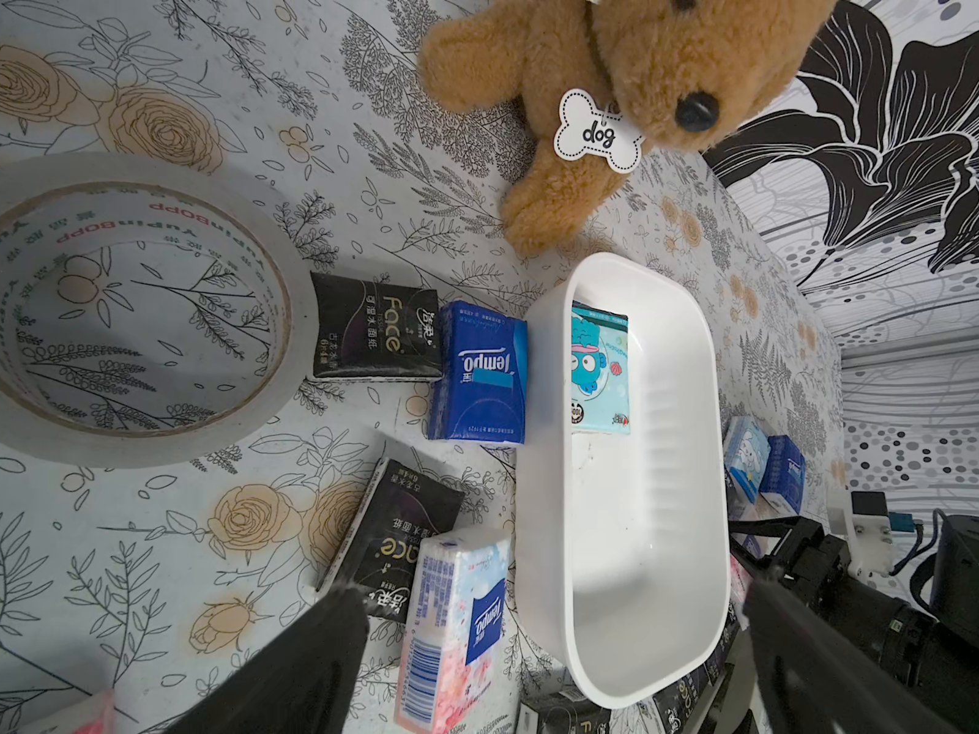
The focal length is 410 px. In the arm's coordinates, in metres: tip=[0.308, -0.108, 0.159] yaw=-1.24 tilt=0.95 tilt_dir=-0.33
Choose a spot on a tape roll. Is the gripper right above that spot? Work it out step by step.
Tape roll: at (119, 304)
Going straight down, the gripper lands at: (364, 538)
Error right in the picture: about -0.096 m
Error up in the picture: about 0.090 m
Picture right, in the arm's axes = (cos(yaw), sin(yaw)) = (cos(-1.24), sin(-1.24)) = (0.325, -0.946)
Picture up, in the arm's axes = (-sin(yaw), cos(yaw)) = (0.946, 0.325)
Move = error right * picture right + error up * picture up = -0.096 * (0.325, -0.946) + 0.090 * (0.946, 0.325) = (0.054, 0.120) m
New position = tip + move = (0.308, -0.108) + (0.054, 0.120) = (0.362, 0.012) m
Distance to move = sqrt(0.054^2 + 0.120^2) = 0.132 m
Lined up (within 0.02 m)? 0.132 >= 0.02, so no
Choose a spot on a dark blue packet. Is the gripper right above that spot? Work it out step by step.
Dark blue packet: at (479, 375)
Going straight down, the gripper lands at: (364, 538)
Error right in the picture: about 0.052 m
Error up in the picture: about 0.077 m
Picture right, in the arm's axes = (cos(yaw), sin(yaw)) = (cos(-1.24), sin(-1.24)) = (0.325, -0.946)
Picture up, in the arm's axes = (-sin(yaw), cos(yaw)) = (0.946, 0.325)
Move = error right * picture right + error up * picture up = 0.052 * (0.325, -0.946) + 0.077 * (0.946, 0.325) = (0.090, -0.024) m
New position = tip + move = (0.308, -0.108) + (0.090, -0.024) = (0.398, -0.132) m
Distance to move = sqrt(0.090^2 + (-0.024)^2) = 0.093 m
Lined up (within 0.02 m)? 0.093 >= 0.02, so no
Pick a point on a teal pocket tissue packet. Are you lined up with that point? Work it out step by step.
Teal pocket tissue packet: at (599, 369)
Going straight down, the gripper lands at: (364, 538)
Error right in the picture: about 0.116 m
Error up in the picture: about 0.085 m
Picture right, in the arm's axes = (cos(yaw), sin(yaw)) = (cos(-1.24), sin(-1.24)) = (0.325, -0.946)
Picture up, in the arm's axes = (-sin(yaw), cos(yaw)) = (0.946, 0.325)
Move = error right * picture right + error up * picture up = 0.116 * (0.325, -0.946) + 0.085 * (0.946, 0.325) = (0.118, -0.082) m
New position = tip + move = (0.308, -0.108) + (0.118, -0.082) = (0.426, -0.190) m
Distance to move = sqrt(0.118^2 + (-0.082)^2) = 0.144 m
Lined up (within 0.02 m)? 0.144 >= 0.02, so no
